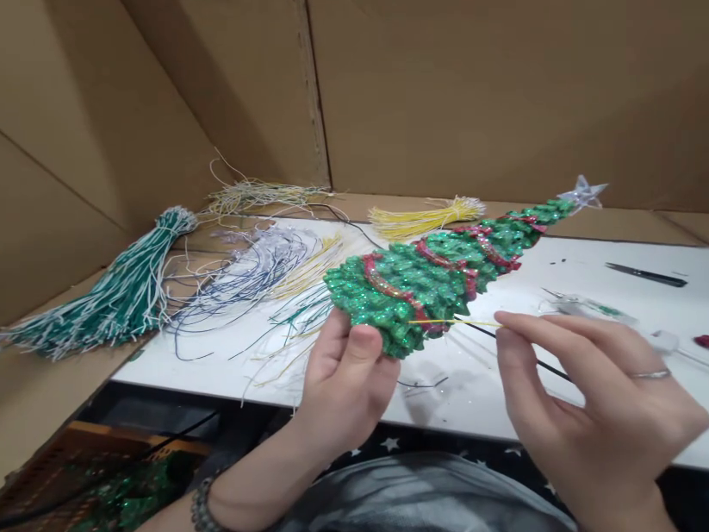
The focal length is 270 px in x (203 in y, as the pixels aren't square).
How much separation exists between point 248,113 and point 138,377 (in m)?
0.60

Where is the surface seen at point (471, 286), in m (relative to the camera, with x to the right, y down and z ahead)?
(0.071, 0.016, 0.159)

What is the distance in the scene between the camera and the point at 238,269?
0.42 metres

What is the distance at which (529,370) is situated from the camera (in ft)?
0.43

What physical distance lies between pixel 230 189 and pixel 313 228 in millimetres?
274

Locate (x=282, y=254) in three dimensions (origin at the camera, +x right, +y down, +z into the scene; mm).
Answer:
(-113, -24, 448)

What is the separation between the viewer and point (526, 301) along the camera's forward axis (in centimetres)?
34.7

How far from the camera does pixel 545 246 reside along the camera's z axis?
1.529 feet

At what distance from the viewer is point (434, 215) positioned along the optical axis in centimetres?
49.7

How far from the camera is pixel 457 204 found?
52.6cm

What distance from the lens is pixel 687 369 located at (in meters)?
0.25

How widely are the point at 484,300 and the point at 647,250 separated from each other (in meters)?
0.36

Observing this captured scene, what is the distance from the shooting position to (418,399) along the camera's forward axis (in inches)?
9.59

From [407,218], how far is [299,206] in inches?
9.41

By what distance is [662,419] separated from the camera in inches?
3.61

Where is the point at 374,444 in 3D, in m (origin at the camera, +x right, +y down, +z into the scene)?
(0.027, 0.318, 0.352)
